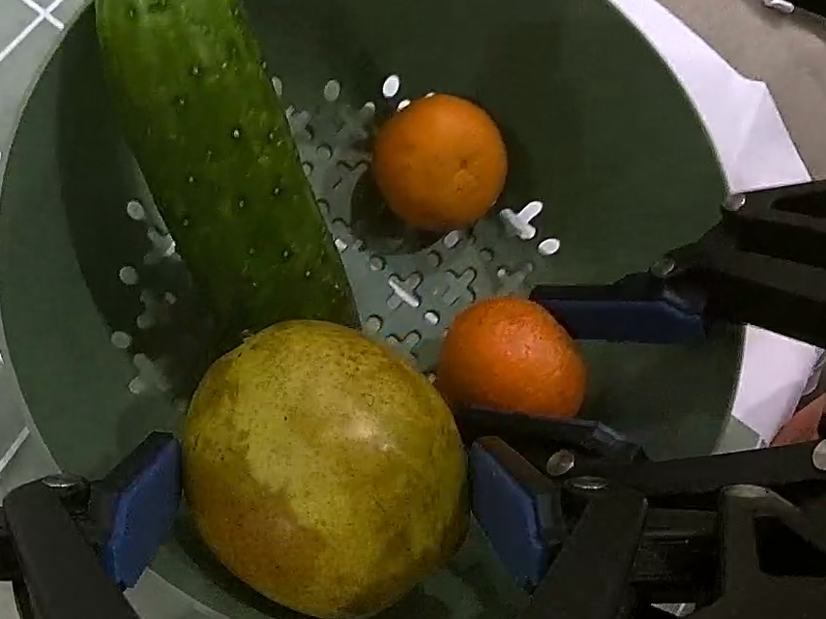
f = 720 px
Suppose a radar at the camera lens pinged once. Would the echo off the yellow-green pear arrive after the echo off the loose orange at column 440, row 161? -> no
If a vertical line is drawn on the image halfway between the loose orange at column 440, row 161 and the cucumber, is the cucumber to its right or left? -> left
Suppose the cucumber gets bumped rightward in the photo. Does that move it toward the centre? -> yes
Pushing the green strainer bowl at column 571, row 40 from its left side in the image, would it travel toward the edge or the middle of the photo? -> the edge
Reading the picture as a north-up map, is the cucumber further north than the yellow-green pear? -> yes
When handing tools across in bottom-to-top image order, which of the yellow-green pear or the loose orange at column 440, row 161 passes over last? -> the loose orange
